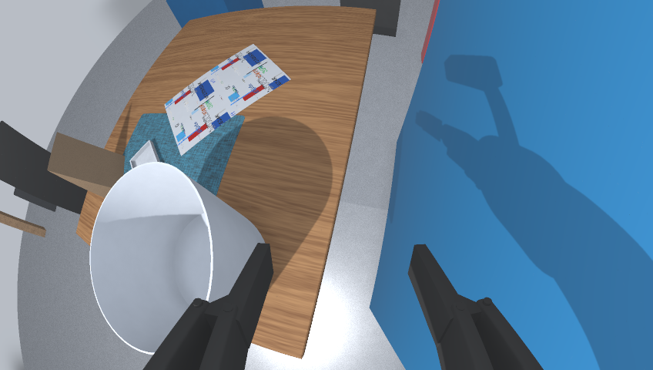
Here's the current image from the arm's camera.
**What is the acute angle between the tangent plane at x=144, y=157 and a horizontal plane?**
approx. 1°

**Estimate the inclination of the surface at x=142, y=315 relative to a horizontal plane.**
approx. 88°

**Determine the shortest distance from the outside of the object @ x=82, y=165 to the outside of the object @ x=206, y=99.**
approx. 168 mm

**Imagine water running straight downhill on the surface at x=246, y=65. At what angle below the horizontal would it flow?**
approx. 0°

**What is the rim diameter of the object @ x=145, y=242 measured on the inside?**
approx. 212 mm

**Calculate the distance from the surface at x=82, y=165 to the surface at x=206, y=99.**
approx. 356 mm

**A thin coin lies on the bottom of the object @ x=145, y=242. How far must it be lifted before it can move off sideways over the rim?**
approx. 184 mm

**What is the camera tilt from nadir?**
approx. 20°

